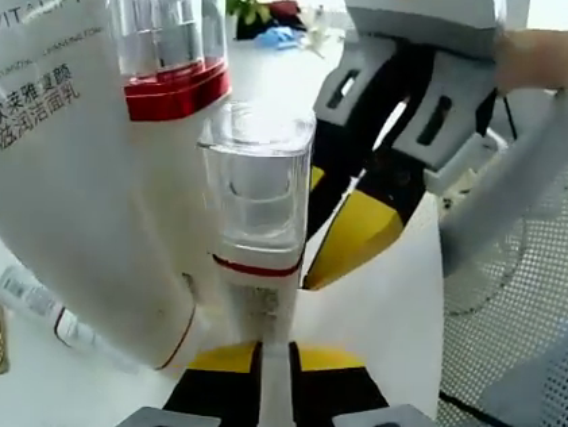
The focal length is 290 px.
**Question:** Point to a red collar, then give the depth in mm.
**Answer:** 178,93, 73 mm

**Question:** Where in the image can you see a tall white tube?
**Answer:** 49,130

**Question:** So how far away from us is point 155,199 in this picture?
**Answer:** It's roughly 86 mm from the lens.

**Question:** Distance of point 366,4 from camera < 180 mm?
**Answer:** yep

